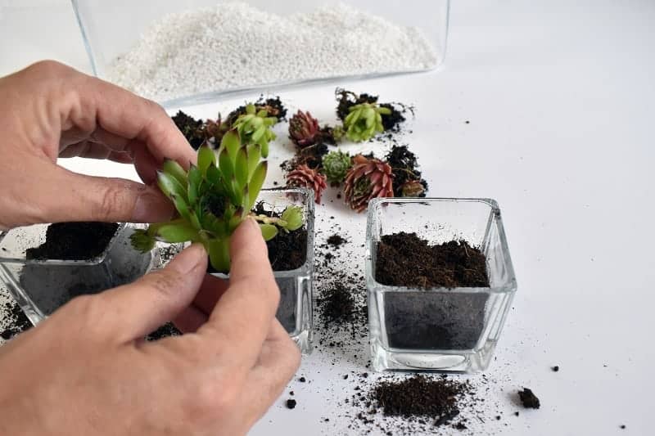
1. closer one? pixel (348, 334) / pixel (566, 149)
pixel (348, 334)
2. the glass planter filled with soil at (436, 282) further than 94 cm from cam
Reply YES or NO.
NO
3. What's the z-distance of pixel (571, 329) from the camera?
~44.4 cm
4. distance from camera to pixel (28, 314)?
~44.8 cm
